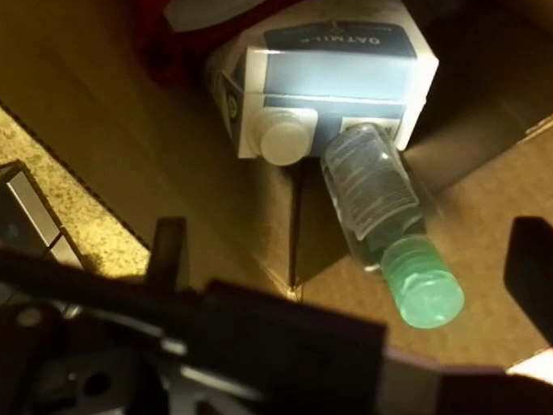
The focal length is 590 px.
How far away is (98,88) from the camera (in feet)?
0.839

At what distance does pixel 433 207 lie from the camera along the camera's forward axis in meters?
0.261

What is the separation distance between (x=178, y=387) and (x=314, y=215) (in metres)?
0.247

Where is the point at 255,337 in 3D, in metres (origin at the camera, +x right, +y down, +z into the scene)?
(-0.003, 0.021, 0.096)

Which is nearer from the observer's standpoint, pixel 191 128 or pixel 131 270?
pixel 191 128

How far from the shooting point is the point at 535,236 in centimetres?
15.2

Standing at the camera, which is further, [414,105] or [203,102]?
[203,102]

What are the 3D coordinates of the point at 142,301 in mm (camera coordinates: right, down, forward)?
(-26, 18, 113)

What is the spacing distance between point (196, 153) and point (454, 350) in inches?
6.18

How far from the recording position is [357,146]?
0.928 ft

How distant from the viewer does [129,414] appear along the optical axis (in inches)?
4.52

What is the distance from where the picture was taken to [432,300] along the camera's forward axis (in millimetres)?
212

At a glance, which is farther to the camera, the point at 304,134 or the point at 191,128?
the point at 191,128

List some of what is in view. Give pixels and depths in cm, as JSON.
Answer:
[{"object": "carton", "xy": [333, 79], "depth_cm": 28.2}, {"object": "bottle", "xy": [374, 188], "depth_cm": 25.2}]

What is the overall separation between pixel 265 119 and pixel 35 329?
19.4 centimetres

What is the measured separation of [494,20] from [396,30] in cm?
9.5

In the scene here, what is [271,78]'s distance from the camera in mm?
277

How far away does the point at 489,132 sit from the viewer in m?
0.269
